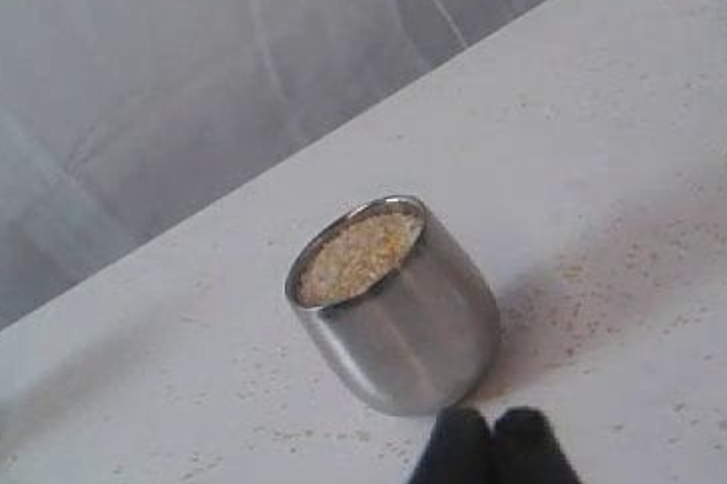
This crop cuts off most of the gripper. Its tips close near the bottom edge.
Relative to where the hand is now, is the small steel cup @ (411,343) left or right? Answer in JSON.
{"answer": "left"}
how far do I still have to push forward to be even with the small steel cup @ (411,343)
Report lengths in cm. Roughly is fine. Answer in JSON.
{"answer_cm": 23}
